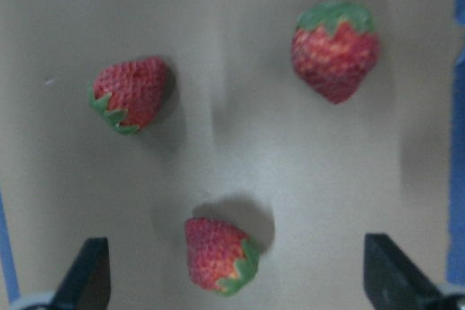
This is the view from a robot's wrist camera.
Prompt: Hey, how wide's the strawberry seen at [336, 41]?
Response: ~3.1 centimetres.

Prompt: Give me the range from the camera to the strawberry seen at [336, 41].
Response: ~14.3 centimetres.

